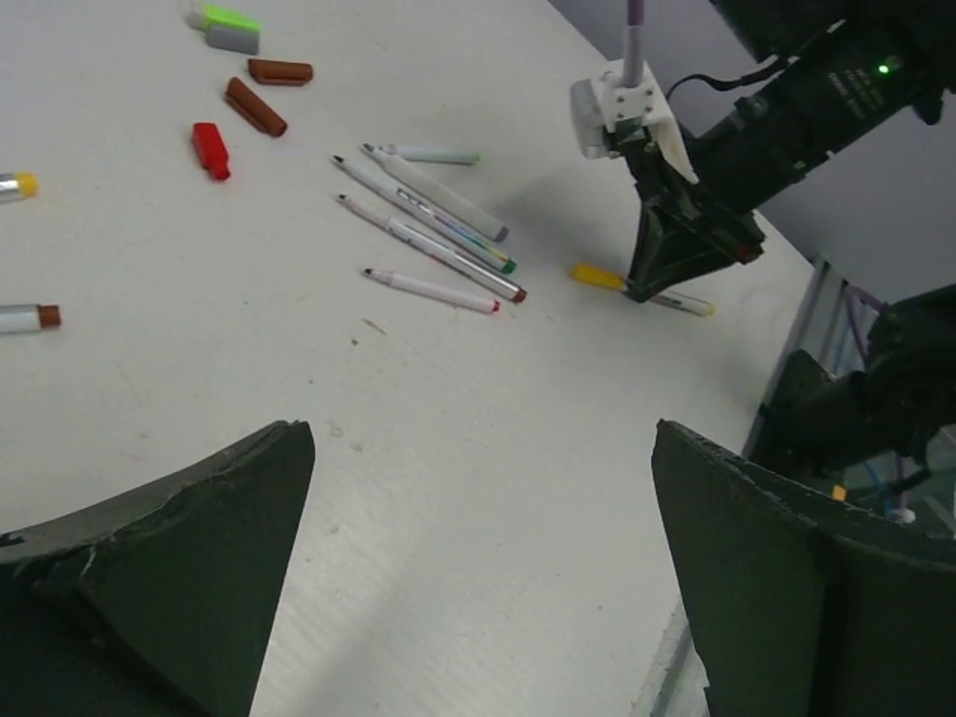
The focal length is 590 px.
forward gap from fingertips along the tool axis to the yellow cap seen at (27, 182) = 0.15 m
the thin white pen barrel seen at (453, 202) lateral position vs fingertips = 0.02 m to the left
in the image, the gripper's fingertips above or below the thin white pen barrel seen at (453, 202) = below
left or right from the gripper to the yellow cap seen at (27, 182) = left
